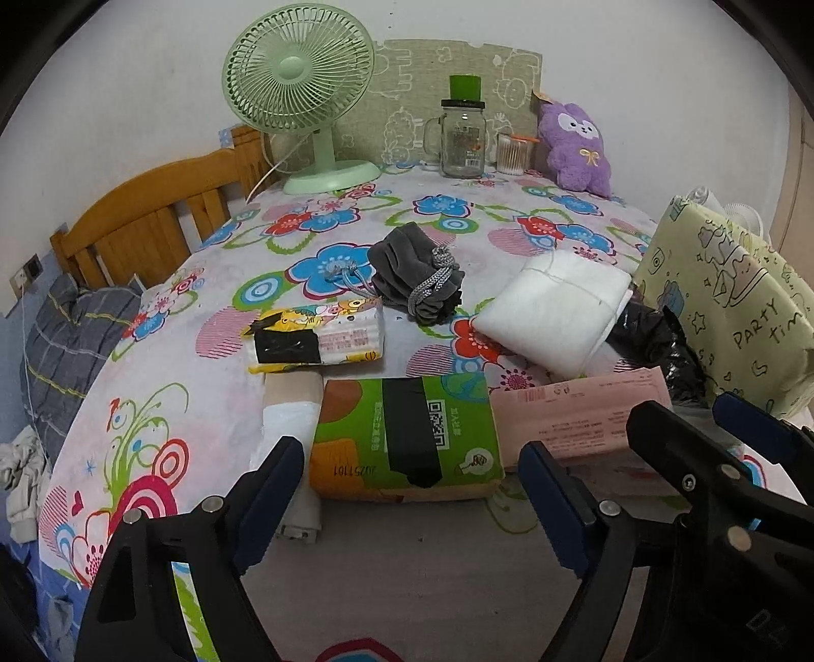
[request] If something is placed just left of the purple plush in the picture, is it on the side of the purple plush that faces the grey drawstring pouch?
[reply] yes
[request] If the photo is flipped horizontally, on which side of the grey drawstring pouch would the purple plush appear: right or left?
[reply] left
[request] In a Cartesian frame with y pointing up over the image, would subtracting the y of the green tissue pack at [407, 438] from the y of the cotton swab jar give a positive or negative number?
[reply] positive
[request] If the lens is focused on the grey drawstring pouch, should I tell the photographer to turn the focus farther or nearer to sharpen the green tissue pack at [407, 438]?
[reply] nearer
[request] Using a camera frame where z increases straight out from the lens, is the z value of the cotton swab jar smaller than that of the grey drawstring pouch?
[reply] no
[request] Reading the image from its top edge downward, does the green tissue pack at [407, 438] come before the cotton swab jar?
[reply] no
